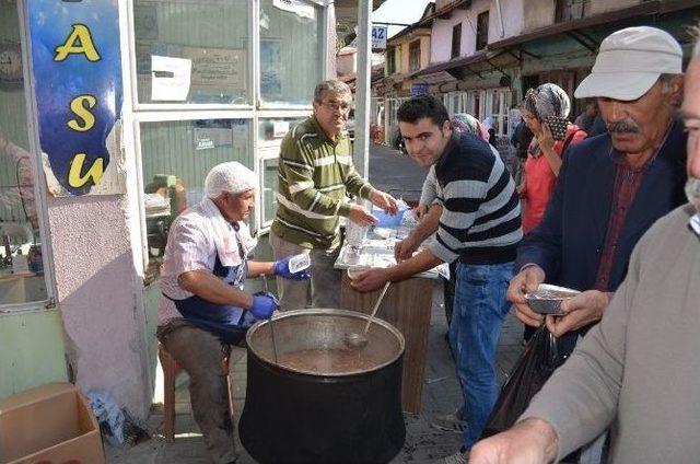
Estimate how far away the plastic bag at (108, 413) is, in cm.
324.6
